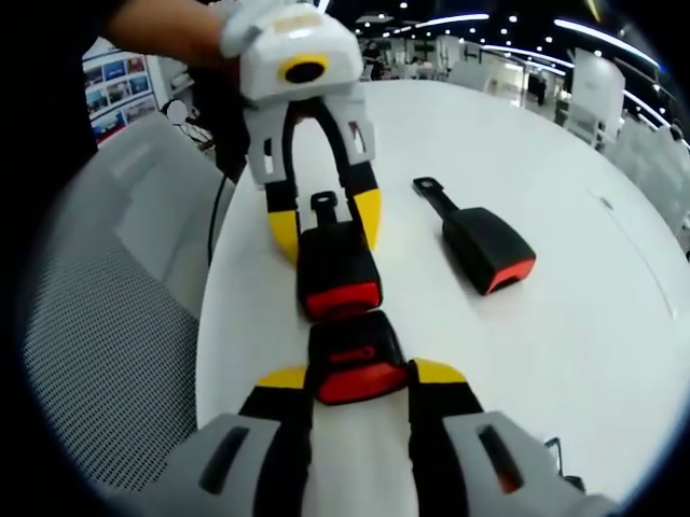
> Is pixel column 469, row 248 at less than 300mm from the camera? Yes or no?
yes
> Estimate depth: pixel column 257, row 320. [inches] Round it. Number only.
6
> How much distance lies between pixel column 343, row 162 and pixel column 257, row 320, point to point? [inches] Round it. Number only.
5
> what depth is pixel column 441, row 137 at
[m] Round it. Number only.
0.34
